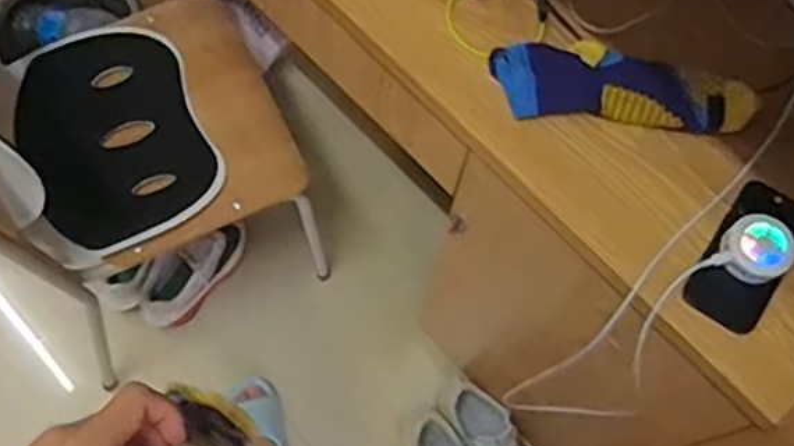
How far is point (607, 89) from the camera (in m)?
0.728
